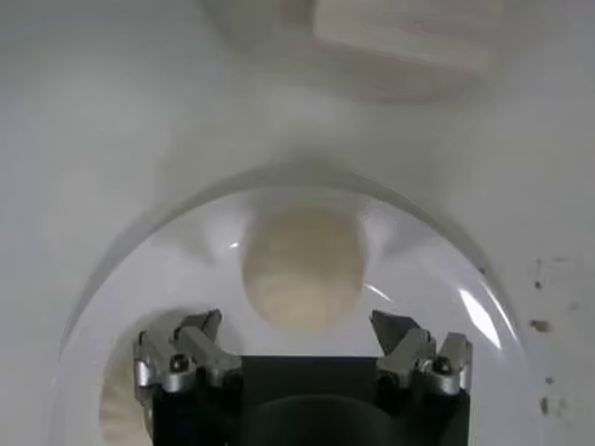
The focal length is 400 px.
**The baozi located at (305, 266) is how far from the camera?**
9.9 in

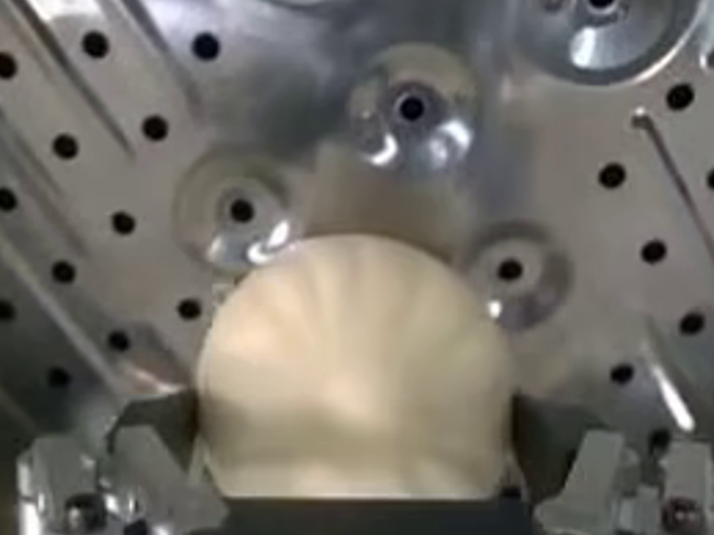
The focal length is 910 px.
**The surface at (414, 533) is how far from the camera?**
6.3 in

